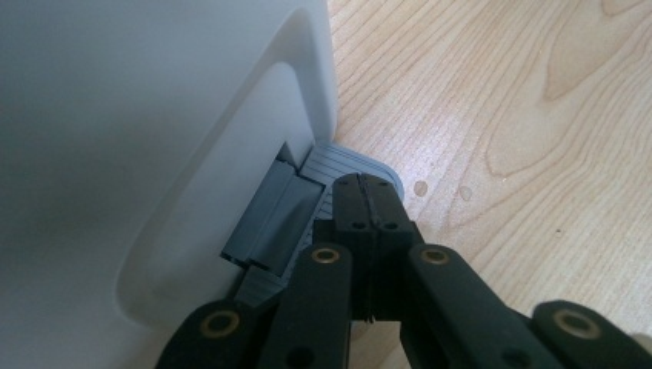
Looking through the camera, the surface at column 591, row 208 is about 0.116 metres away.
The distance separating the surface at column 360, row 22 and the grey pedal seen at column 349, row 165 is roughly 0.086 metres.
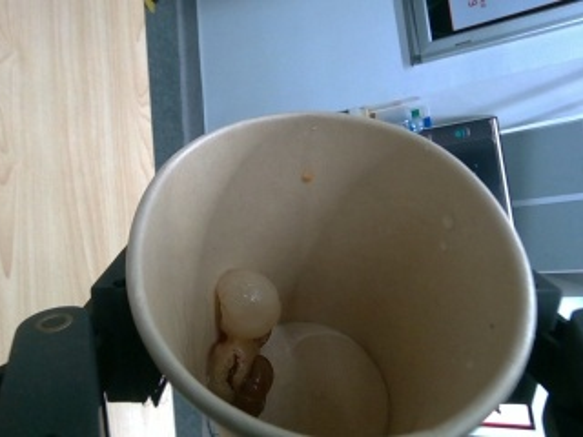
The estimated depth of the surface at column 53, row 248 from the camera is 0.330 metres.
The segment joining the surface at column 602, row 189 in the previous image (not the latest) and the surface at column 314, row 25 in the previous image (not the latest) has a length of 0.116 metres.
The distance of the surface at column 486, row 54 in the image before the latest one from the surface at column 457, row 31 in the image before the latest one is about 0.019 metres.
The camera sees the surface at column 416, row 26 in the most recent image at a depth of 1.366 metres.
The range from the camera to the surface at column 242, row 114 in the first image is 0.078 metres.
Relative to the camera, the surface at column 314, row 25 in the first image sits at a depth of 0.083 metres.
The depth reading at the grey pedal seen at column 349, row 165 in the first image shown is 0.124 metres.
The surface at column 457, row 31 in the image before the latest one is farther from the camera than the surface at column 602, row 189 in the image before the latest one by 0.038 metres.
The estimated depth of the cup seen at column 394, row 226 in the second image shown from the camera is 0.105 metres.
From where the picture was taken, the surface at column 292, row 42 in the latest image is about 1.526 metres away.
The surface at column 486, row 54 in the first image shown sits 0.150 metres from the camera.
